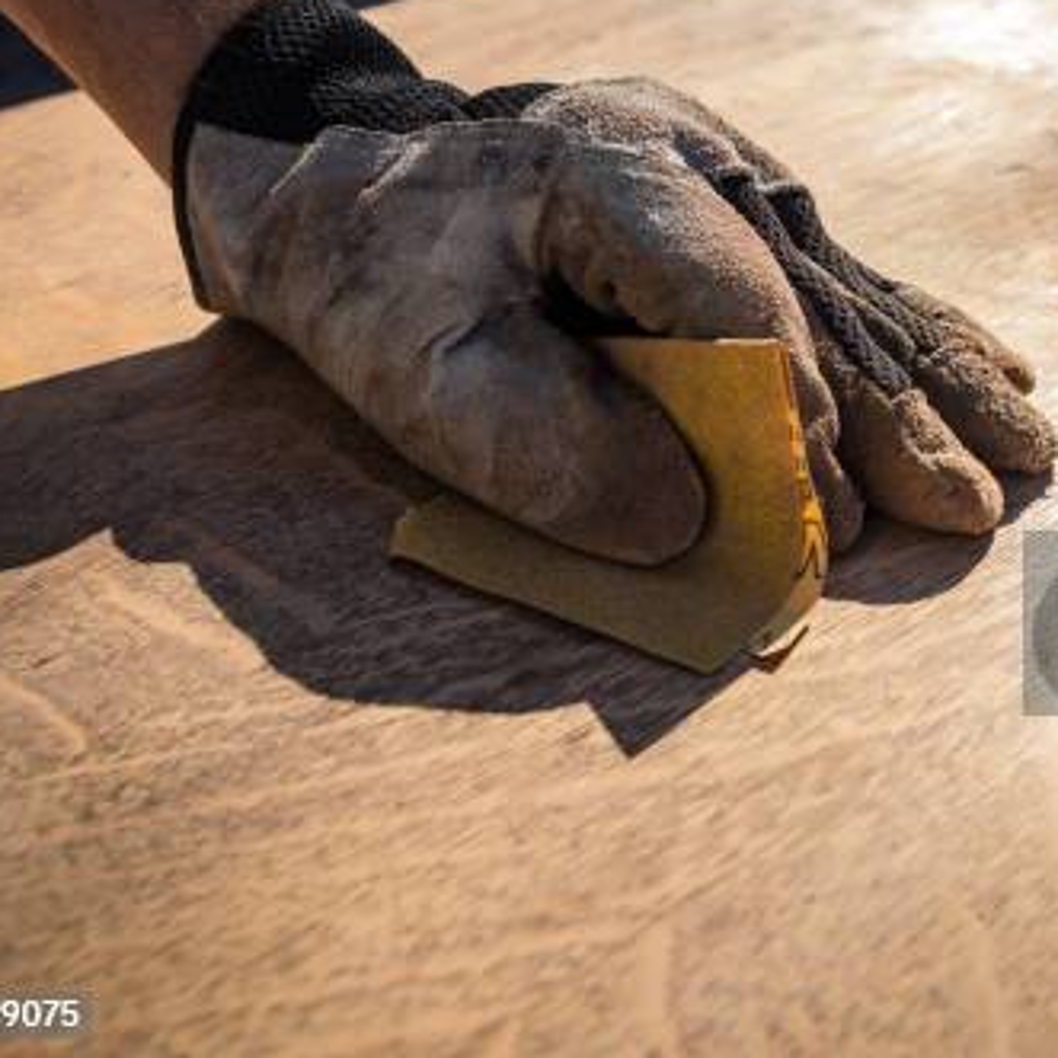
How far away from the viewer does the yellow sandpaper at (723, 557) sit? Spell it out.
Fifty centimetres
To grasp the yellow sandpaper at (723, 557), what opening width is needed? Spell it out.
Nine centimetres
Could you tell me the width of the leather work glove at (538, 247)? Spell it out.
Ten centimetres
